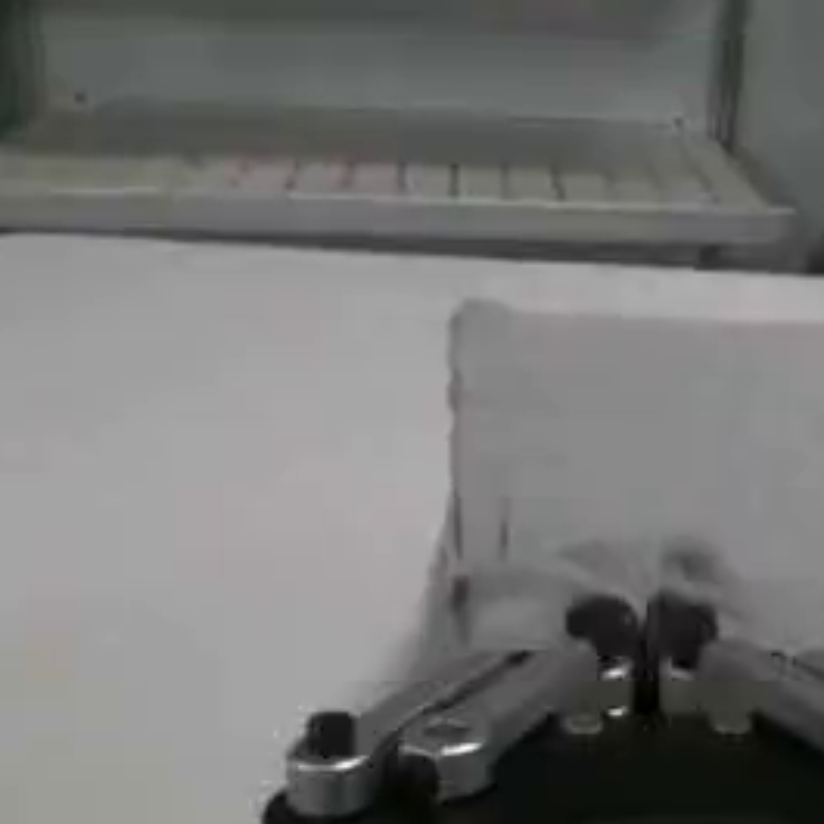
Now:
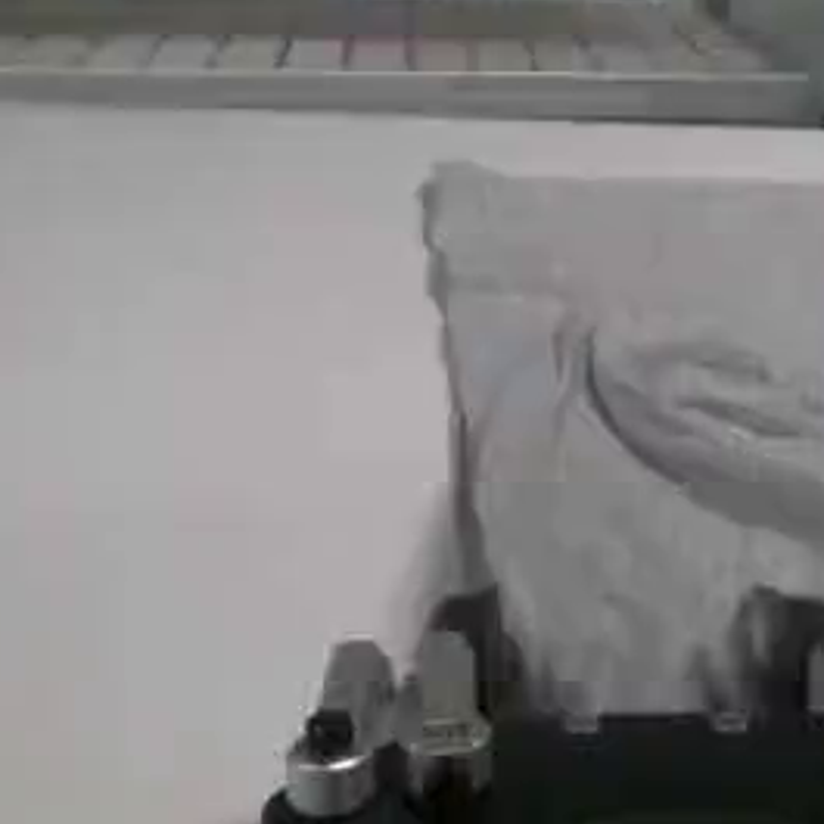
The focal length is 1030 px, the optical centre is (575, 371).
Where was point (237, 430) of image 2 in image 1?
[314, 494]
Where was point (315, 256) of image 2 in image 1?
[369, 371]
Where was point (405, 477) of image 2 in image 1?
[421, 529]
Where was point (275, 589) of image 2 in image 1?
[336, 592]
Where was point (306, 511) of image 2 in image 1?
[356, 547]
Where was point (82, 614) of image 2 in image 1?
[222, 600]
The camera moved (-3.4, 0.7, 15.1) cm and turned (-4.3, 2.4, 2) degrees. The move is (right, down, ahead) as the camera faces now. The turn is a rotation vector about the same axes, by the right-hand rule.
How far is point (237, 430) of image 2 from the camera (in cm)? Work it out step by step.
In image 1: (314, 494)
Lens distortion: small
Without the rotation = (314, 494) rotated by (4.3, -2.4, -2) degrees = (273, 427)
Parallax in x = 273 - 237 = 36 px
Pixels from centre = 273 - 575 = -302 px
Depth = (focal length * move right - pixels from centre * move ahead) / parallax = (1030 * (-3.4) - (-302) * 15.1) / 36 = (-3502 - (-4560.2)) / 36 = 1058.2 / 36 = 29.4 cm
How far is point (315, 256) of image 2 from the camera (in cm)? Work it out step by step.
In image 1: (369, 371)
Lens distortion: small
Without the rotation = (369, 371) rotated by (4.3, -2.4, -2) degrees = (322, 301)
Parallax in y = 301 - 256 = 45 px
Pixels from centre = 301 - 371 = -70 px
Depth = (focal length * move down - pixels from centre * move ahead) / parallax = (1030 * 0.7 - (-70) * 15.1) / 45 = (721 - (-1057)) / 45 = 1778 / 45 = 39.5 cm
